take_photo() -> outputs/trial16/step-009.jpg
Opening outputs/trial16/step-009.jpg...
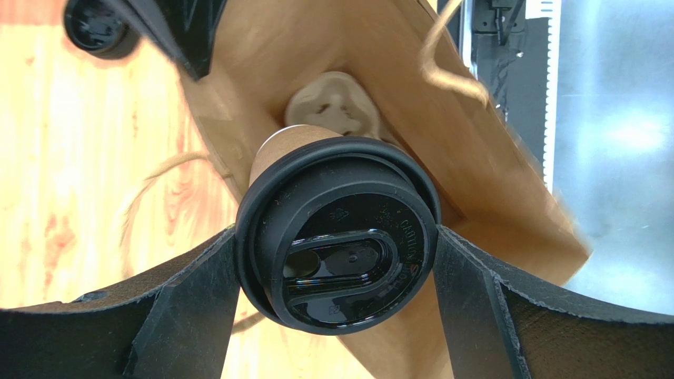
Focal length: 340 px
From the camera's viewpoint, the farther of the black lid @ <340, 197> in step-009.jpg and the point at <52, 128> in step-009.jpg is the point at <52, 128> in step-009.jpg.
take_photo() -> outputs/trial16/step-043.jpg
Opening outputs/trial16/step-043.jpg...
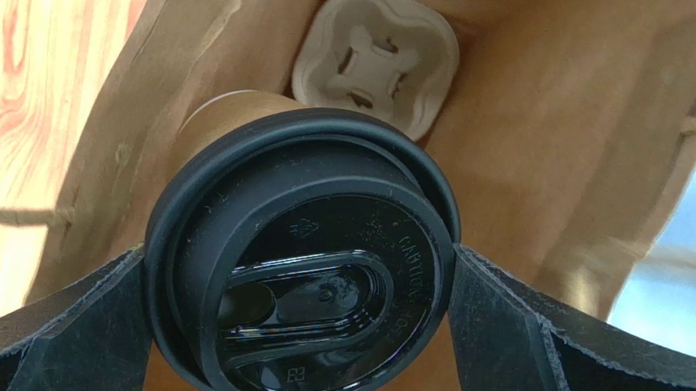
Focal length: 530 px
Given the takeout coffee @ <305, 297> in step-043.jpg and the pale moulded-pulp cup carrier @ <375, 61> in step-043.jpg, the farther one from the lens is the pale moulded-pulp cup carrier.
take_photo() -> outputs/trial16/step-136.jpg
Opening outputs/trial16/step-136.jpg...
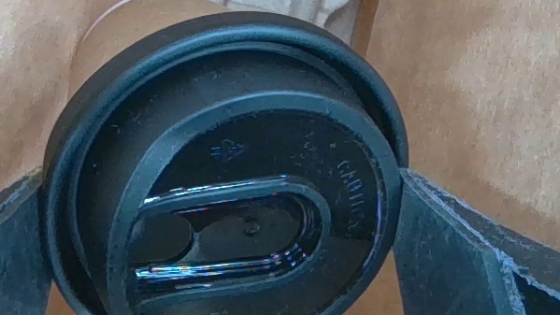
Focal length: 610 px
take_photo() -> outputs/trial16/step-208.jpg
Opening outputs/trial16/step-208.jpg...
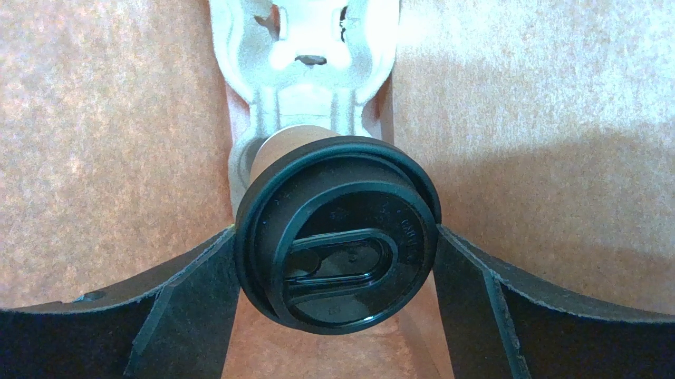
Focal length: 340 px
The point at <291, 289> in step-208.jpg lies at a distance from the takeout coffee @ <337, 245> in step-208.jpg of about 1 inch.
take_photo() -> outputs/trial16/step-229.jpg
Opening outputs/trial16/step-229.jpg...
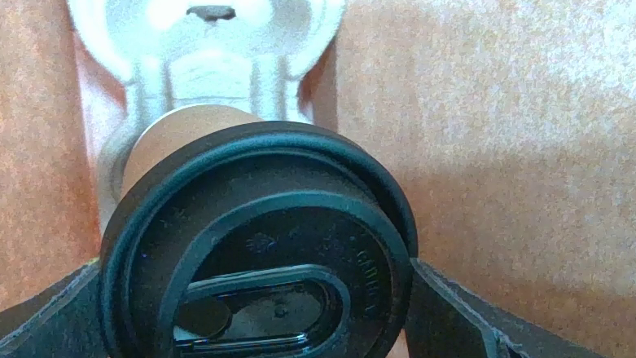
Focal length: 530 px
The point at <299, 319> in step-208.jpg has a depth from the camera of 5 inches.
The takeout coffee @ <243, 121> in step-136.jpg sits 5 inches from the camera.
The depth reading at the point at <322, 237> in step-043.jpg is 5 inches.
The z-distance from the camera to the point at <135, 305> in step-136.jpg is 5 inches.
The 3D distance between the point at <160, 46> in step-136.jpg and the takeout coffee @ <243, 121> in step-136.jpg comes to 1 inch.
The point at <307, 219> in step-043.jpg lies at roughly 5 inches from the camera.
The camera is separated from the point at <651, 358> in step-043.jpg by 3 inches.
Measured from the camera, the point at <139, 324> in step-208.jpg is 3 inches away.
